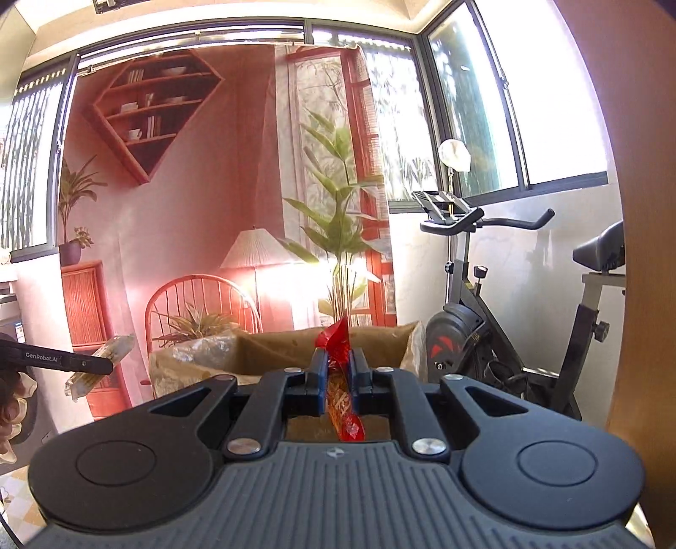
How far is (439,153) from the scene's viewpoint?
5.373 ft

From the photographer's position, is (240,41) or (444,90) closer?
(240,41)

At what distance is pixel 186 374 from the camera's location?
286 millimetres

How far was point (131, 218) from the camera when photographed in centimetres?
89.8

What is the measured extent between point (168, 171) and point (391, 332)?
0.93m

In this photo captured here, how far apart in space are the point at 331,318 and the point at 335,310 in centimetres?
3.2

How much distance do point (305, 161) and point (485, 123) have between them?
1150 millimetres

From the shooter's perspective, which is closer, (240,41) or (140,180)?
(140,180)

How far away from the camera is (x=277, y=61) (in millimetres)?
1000

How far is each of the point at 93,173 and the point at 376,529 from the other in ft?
4.14

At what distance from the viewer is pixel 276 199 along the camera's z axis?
3.403ft

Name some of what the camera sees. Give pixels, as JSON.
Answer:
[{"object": "red snack packet", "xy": [340, 380]}, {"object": "wooden panel", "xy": [651, 254]}]

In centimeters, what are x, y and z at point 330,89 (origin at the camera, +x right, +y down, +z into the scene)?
(-1.7, -73.9, 107.8)

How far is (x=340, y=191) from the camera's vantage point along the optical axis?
1.11 meters

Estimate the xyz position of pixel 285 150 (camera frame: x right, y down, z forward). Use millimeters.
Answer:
(-172, -449, 1037)

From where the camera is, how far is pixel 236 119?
0.97 meters

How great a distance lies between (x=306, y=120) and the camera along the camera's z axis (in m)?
1.05

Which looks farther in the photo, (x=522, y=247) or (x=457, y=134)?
(x=457, y=134)
